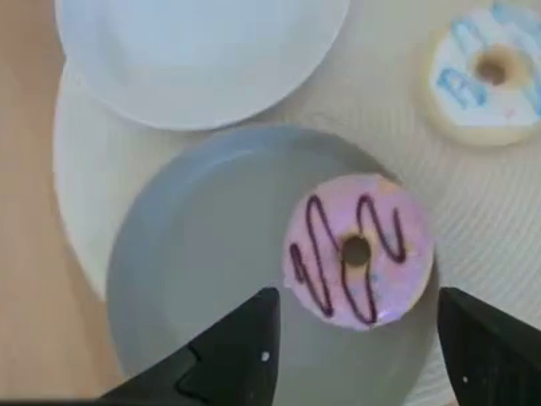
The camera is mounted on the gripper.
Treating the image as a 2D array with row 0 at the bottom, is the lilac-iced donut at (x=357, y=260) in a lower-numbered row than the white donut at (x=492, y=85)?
Yes

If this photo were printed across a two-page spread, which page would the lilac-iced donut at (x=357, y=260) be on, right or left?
Right

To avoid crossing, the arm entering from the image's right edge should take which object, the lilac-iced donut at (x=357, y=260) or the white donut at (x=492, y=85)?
The white donut

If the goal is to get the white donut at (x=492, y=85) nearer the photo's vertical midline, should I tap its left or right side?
Right

